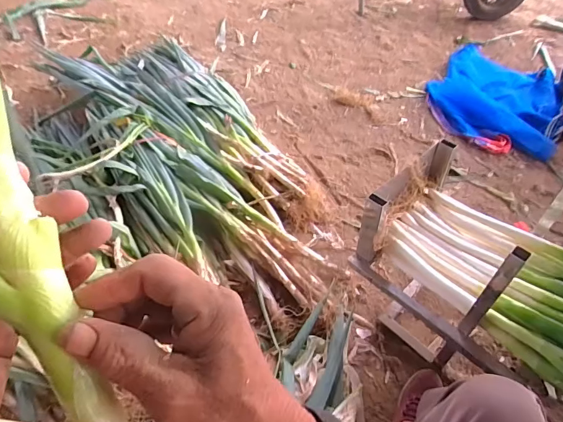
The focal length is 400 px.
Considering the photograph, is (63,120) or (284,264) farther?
(63,120)

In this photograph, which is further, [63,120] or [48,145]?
[63,120]

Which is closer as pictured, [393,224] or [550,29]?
[393,224]

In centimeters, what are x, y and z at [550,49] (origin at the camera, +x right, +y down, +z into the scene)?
(109.8, -66.1, 152.9)

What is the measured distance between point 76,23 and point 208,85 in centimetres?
90.0

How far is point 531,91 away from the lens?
132.8 cm

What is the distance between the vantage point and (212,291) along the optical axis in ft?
0.675

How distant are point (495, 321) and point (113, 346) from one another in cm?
64.8

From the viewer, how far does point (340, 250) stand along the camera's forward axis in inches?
39.26

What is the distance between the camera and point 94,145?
1.065 m

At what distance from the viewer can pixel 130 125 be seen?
106.1cm

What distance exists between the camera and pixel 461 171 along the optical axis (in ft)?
3.789

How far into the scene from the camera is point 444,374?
0.775 meters

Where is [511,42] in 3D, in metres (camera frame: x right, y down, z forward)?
(0.982, -0.720, 1.612)

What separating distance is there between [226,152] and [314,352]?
59.8 cm

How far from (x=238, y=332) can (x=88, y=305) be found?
0.075 meters

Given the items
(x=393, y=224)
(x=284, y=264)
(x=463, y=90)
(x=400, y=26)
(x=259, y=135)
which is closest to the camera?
(x=393, y=224)

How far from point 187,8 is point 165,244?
1.434 m

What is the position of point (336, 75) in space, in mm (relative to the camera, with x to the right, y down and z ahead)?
(217, -528, 1536)

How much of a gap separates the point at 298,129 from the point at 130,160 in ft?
1.861

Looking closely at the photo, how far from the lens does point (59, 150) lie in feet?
3.473

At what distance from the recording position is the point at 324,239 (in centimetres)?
102.6

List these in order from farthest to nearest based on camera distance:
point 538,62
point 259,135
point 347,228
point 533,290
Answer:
1. point 538,62
2. point 259,135
3. point 347,228
4. point 533,290
